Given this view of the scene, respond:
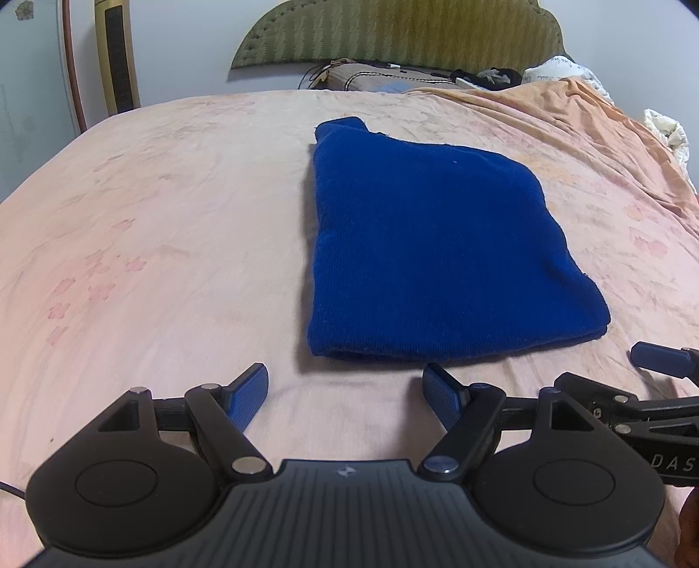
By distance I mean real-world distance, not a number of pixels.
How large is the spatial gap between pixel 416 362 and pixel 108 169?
1.386 feet

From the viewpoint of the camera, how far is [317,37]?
1.05 metres

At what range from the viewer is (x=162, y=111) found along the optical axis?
49.7cm

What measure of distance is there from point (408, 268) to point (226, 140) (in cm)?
32.3

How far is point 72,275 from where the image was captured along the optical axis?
192mm

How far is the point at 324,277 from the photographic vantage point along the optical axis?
6.50 inches

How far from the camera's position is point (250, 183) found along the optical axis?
11.34 inches

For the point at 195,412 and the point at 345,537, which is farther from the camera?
the point at 195,412

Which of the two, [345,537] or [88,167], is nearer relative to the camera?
[345,537]

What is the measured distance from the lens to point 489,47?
119.7 centimetres

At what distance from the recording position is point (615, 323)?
0.632 ft

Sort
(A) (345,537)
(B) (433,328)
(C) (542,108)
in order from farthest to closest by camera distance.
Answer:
(C) (542,108), (B) (433,328), (A) (345,537)

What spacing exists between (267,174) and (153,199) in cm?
11.7

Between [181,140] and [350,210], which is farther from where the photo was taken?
[181,140]

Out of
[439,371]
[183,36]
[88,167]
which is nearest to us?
[439,371]

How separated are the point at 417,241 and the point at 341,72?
1122 mm

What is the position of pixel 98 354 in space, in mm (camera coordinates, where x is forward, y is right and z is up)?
(152, -147, -38)

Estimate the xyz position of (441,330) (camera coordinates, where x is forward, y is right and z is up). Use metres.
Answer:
(0.157, 0.047, -0.020)

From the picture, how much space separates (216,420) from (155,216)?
239 millimetres

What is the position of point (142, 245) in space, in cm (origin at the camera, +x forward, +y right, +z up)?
(22.1, -16.0, 3.5)

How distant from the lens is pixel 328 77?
1072mm

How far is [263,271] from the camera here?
0.685 ft

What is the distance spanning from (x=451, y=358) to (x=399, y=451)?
5.4 cm
